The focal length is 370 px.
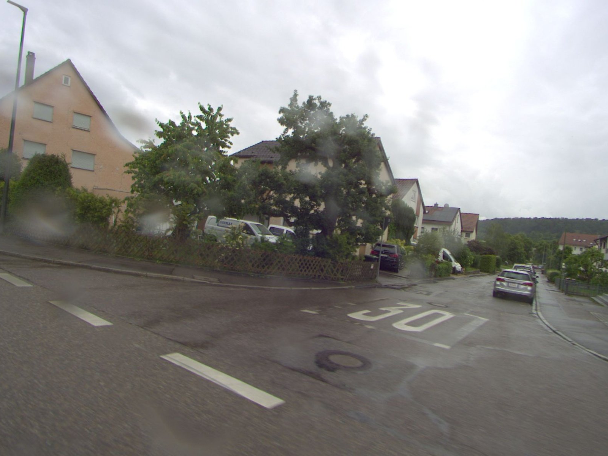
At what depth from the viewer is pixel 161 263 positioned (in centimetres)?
1192

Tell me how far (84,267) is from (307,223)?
817 cm

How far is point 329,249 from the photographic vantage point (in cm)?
1489

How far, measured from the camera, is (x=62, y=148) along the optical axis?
84.6 ft

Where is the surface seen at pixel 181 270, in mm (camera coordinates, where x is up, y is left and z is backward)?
(-1274, 3798, -11574)

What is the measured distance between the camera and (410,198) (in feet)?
146

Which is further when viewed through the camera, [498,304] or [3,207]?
[498,304]

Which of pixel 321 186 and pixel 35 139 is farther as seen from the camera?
pixel 35 139

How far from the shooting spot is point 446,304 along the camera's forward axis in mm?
12872

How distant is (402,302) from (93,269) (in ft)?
29.7

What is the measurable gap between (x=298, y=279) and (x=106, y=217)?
691cm

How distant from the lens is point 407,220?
34118 millimetres

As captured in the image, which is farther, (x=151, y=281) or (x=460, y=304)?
(x=460, y=304)

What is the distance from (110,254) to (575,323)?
52.4 ft

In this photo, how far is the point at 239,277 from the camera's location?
482 inches

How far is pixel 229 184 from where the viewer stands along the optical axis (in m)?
15.5

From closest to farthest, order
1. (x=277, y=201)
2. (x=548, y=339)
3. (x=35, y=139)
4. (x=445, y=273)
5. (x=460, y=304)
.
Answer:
(x=548, y=339)
(x=460, y=304)
(x=277, y=201)
(x=35, y=139)
(x=445, y=273)

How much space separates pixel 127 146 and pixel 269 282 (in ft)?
72.0

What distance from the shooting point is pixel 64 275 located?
8698 mm

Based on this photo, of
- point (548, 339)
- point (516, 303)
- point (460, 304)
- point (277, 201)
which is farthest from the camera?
point (516, 303)

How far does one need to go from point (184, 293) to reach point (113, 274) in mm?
2724

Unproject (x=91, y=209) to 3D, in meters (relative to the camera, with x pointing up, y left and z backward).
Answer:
(0.58, 7.16, -12.56)

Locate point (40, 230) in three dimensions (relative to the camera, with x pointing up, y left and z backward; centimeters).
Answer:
(-9, 913, -1289)
